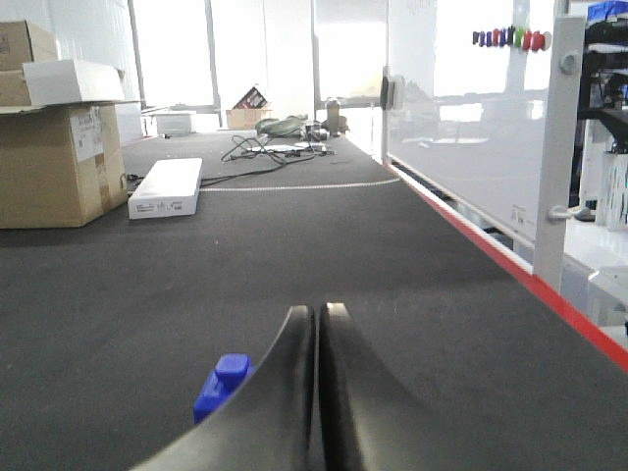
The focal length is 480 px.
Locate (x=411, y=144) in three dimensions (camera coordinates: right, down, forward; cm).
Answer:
(28.7, -22.2, 143.2)

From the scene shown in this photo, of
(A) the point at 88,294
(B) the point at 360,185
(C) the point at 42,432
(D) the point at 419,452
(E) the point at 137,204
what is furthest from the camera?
(B) the point at 360,185

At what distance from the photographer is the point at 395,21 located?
5.186 ft

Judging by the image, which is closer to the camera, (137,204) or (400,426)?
(400,426)

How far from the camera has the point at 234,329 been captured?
0.56m

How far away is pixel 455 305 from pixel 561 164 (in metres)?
0.24

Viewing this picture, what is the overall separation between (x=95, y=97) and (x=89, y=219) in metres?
0.25

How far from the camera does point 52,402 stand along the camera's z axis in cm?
43.4

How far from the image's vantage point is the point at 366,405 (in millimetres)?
78

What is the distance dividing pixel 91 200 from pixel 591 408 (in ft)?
3.14

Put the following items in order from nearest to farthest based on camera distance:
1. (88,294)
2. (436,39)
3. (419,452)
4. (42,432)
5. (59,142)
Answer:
(419,452), (42,432), (88,294), (59,142), (436,39)

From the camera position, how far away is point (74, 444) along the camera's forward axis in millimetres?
382

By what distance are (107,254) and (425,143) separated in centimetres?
83.4

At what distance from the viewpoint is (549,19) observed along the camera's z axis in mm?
652

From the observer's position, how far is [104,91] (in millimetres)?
999

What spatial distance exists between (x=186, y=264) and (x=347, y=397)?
72.5cm

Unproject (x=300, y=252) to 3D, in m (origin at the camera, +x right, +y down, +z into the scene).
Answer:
(-0.022, 0.055, 0.809)

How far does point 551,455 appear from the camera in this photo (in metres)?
0.35

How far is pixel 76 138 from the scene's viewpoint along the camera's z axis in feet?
3.18

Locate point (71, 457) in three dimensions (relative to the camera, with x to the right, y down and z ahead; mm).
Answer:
(-183, 179, 368)

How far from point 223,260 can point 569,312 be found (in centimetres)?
49.4

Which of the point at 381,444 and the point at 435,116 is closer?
the point at 381,444

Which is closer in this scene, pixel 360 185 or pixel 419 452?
pixel 419 452
